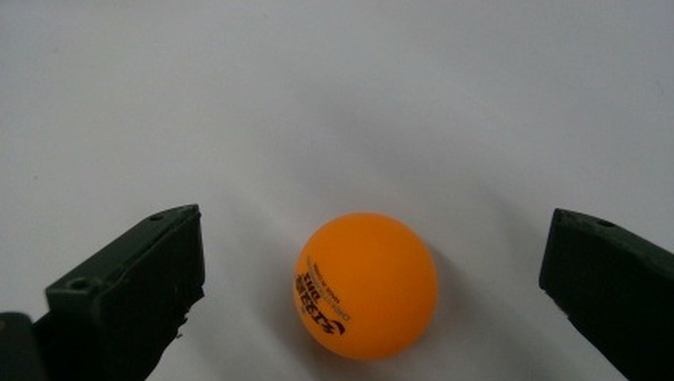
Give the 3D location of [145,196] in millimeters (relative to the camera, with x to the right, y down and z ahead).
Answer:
(-74, 2, 133)

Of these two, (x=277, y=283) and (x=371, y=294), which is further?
(x=277, y=283)

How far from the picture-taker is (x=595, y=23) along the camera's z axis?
0.545 ft

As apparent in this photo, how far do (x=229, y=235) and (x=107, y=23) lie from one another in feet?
0.465

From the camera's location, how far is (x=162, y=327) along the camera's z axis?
2.65 inches

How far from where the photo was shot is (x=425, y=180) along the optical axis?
0.133 meters

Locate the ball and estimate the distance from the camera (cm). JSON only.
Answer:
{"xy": [366, 284], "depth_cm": 8.2}

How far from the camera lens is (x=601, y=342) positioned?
0.229ft

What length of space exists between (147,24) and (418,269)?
0.182 m

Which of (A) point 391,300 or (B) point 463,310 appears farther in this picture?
(B) point 463,310

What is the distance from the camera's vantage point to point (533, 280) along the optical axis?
0.115 meters

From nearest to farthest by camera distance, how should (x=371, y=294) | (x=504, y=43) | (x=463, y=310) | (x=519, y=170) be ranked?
(x=371, y=294) < (x=463, y=310) < (x=519, y=170) < (x=504, y=43)

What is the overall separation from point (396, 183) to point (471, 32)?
9.3cm

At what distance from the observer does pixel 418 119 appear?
14.6 centimetres

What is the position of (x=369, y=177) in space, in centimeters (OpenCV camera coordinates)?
(1.3, -0.5, 13.4)

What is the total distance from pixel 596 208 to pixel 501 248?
4.0cm

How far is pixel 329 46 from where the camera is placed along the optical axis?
6.52 inches

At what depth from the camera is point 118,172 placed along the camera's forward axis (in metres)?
0.138
